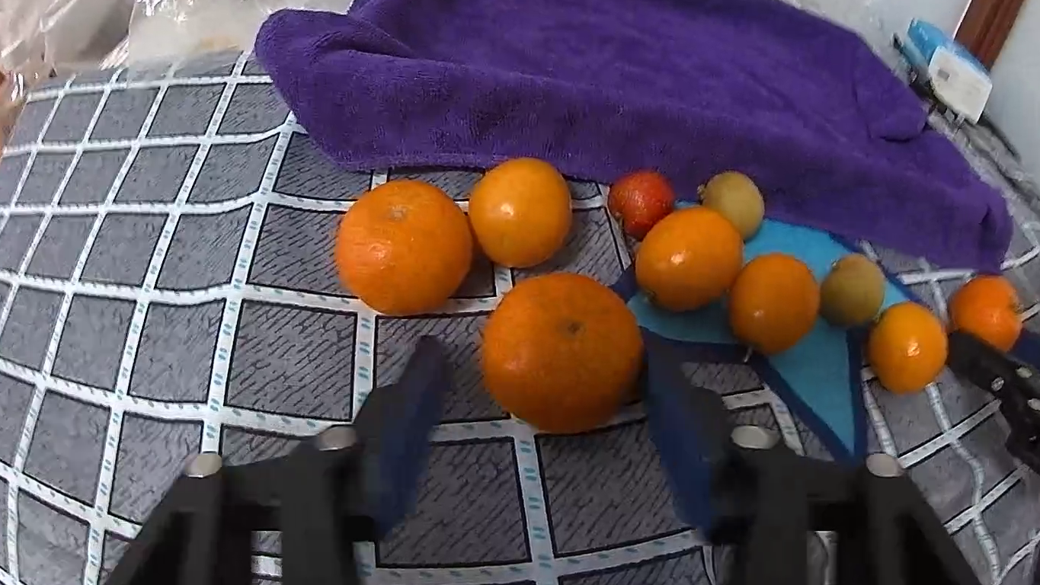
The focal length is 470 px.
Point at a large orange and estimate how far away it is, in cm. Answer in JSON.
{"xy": [561, 340], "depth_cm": 10.2}
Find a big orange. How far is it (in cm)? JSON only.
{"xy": [523, 199], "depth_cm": 13.4}
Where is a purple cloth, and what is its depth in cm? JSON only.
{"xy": [481, 48], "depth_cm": 22.7}
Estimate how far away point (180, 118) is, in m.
0.17
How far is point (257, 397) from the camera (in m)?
0.10
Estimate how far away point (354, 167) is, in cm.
16.2
